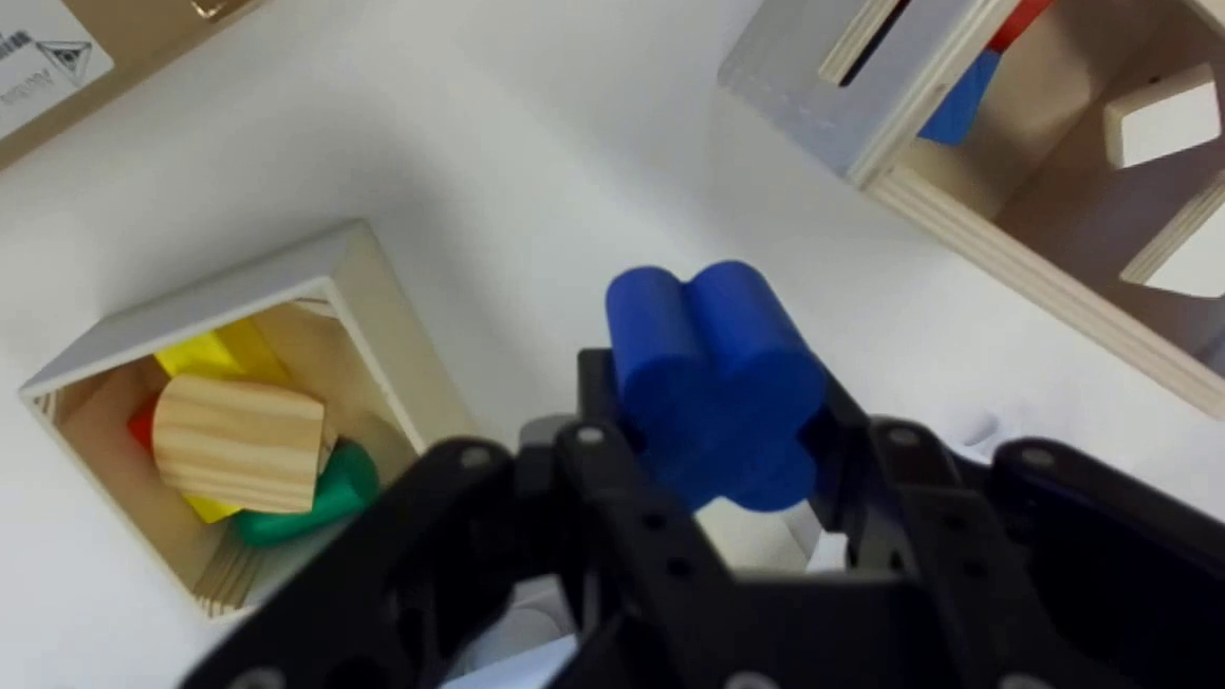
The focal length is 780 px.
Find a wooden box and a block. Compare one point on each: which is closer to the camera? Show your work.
Wooden box: at (316, 292), depth: about 27.7 cm
Block: at (240, 447), depth: about 33.0 cm
Compare the depths: 27.7 < 33.0
Closer: wooden box
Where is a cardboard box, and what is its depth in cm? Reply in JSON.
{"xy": [29, 19], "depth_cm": 24.4}
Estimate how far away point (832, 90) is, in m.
0.203
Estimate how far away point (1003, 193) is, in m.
0.321
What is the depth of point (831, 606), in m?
0.091
